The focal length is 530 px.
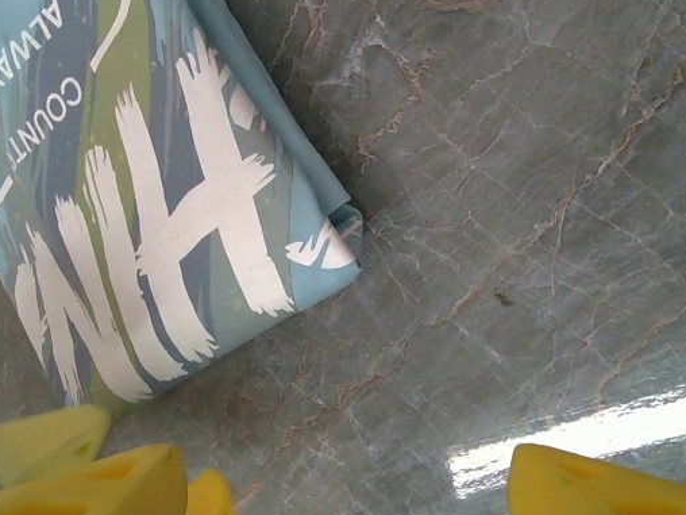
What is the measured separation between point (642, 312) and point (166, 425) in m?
0.261

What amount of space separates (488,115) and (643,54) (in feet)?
0.154

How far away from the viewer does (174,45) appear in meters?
0.191

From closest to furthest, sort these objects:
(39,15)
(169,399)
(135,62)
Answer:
1. (135,62)
2. (39,15)
3. (169,399)

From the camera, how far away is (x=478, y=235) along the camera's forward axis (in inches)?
7.43

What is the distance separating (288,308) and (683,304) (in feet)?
0.436

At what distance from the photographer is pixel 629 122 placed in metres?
0.157

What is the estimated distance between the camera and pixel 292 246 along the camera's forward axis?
0.187 meters

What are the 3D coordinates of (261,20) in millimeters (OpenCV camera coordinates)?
(-32, -93, 210)

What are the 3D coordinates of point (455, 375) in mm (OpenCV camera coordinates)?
(45, 47, 208)

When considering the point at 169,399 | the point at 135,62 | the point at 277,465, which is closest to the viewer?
the point at 135,62

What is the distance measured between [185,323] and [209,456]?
0.117 metres

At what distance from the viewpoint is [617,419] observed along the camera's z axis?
0.181 m

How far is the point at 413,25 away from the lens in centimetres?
18.1

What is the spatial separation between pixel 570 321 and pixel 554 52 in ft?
0.288

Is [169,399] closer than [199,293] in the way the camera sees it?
No

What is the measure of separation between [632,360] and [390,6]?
145mm

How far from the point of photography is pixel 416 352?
21.4cm

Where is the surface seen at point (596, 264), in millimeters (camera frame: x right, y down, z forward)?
(83, 2, 172)

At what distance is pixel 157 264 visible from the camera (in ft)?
0.726

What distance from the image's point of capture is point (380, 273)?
0.213 meters

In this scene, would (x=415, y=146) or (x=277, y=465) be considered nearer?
(x=415, y=146)

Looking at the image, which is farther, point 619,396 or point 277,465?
point 277,465
